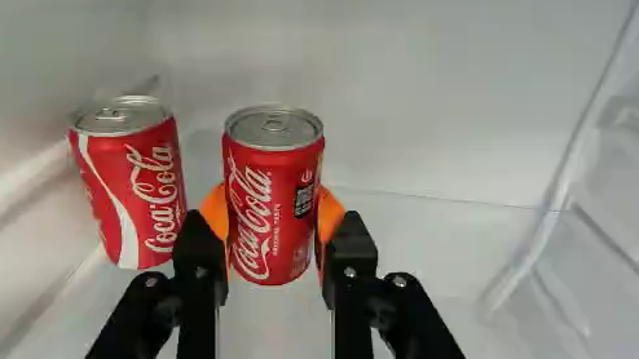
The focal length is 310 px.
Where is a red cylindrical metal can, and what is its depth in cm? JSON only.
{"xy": [122, 137], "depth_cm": 16.0}
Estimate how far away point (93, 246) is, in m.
0.217
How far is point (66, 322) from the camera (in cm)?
19.3
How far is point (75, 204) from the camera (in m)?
0.197
